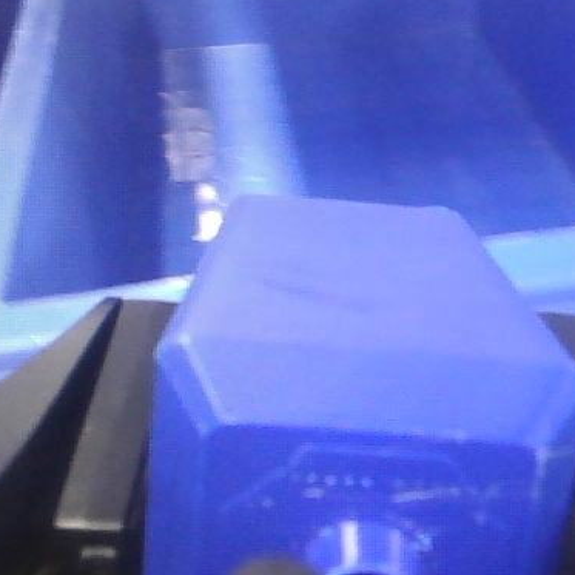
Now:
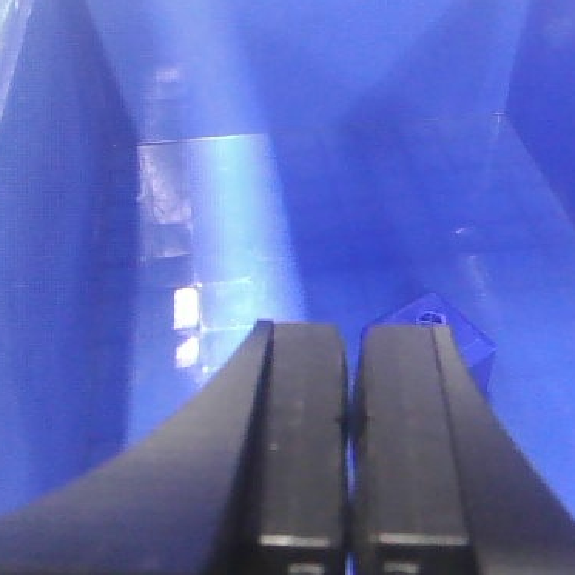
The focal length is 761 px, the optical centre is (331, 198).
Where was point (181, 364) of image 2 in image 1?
[202, 205]
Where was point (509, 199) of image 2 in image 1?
[473, 90]
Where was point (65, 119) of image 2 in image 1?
[106, 12]
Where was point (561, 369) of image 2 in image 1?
[505, 206]
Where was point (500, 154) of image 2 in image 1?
[468, 57]
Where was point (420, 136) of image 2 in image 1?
[400, 45]
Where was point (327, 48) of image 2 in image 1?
out of view
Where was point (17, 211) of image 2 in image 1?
[80, 58]
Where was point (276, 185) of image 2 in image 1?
[278, 83]
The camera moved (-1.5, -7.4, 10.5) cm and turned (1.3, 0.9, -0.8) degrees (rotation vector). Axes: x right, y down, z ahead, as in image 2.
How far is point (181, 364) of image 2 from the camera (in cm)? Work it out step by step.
In image 1: (202, 205)
Lens distortion: small
Without the rotation = (202, 205) rotated by (-1.3, -0.9, 0.8) degrees = (189, 220)
Disparity in y = 220 - 364 = -144 px
Pixels from centre = 220 - 198 = 22 px
Depth = (focal length * move down - pixels from centre * move ahead) / disparity = (761 * (-7.4) - 22 * 10.5) / (-144) = (-5631.4 - 231) / (-144) = -5862.4 / (-144) = 40.7 cm
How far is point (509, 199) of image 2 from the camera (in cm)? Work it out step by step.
In image 1: (473, 90)
Lens distortion: small
Without the rotation = (473, 90) rotated by (-1.3, -0.9, 0.8) degrees = (462, 110)
Disparity in y = 110 - 199 = -89 px
Pixels from centre = 110 - 198 = -88 px
Depth = (focal length * move down - pixels from centre * move ahead) / disparity = (761 * (-7.4) - (-88) * 10.5) / (-89) = (-5631.4 - (-924)) / (-89) = -4707.4 / (-89) = 52.9 cm
